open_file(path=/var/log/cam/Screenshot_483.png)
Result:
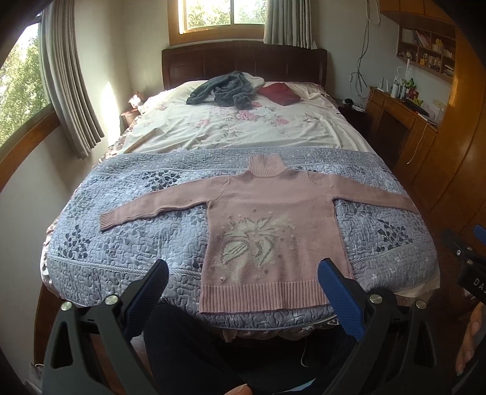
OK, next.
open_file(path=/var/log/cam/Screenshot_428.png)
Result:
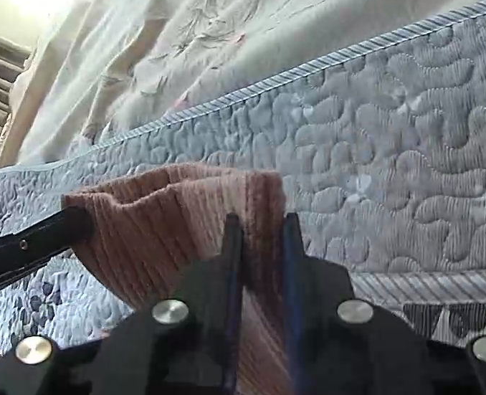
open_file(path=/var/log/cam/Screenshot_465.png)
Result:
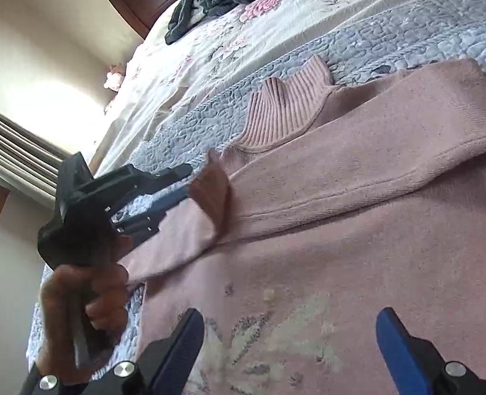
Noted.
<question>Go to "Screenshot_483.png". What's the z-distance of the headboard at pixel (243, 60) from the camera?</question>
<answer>Approx. 1.51 m</answer>
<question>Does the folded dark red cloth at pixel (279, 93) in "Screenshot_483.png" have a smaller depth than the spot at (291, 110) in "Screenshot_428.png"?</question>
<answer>Nope</answer>
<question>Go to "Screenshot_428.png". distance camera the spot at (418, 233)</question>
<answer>Approx. 0.23 m</answer>
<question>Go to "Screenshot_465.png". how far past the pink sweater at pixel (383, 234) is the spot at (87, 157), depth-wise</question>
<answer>Approx. 0.86 m</answer>
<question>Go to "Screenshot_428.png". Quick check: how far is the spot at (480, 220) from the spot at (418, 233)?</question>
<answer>Approx. 0.04 m</answer>
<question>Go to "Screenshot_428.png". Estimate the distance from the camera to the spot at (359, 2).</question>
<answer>Approx. 0.29 m</answer>
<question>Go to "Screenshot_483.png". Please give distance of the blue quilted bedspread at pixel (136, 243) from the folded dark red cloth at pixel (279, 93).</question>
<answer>Approx. 1.55 m</answer>
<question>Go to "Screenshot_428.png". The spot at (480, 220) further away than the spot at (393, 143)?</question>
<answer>Nope</answer>
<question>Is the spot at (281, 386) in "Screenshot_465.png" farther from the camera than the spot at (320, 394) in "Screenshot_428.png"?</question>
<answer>Yep</answer>
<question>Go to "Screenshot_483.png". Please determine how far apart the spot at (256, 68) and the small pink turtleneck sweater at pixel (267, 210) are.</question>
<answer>Approx. 1.73 m</answer>
